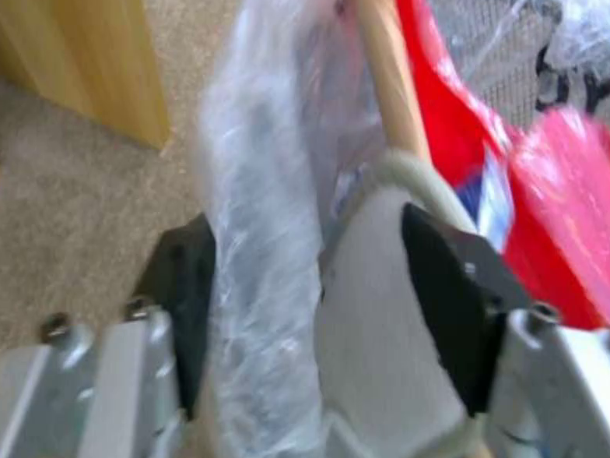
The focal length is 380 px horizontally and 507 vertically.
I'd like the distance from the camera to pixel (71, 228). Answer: around 38.3 centimetres
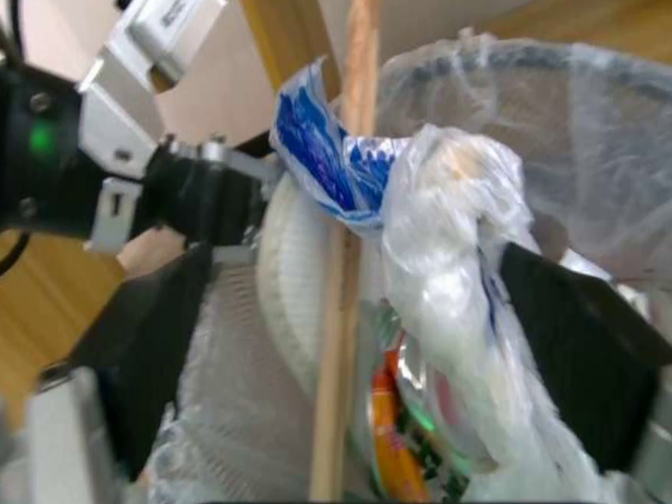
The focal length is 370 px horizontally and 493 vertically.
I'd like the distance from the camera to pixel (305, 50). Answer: around 57.5 centimetres
